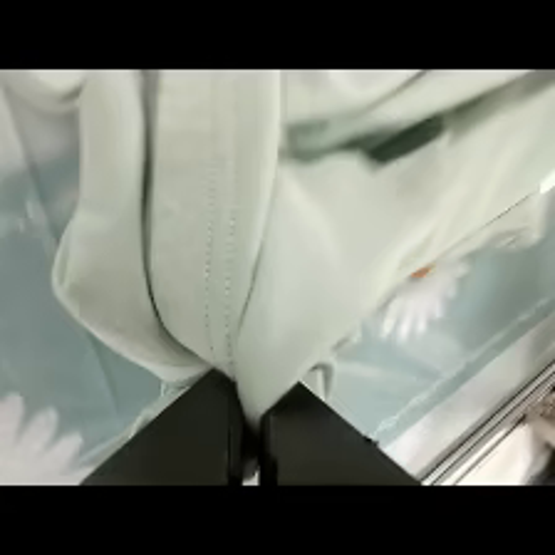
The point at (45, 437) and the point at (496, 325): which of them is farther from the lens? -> the point at (496, 325)
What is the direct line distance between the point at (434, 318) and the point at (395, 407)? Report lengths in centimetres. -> 7.5 cm
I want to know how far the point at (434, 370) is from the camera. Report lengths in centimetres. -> 47.5 cm
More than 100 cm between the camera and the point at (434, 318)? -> no
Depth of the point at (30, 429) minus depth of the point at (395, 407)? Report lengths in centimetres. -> -16.8 cm
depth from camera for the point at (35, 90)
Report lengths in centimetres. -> 23.7 cm
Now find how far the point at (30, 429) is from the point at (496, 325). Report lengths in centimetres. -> 39.2 cm
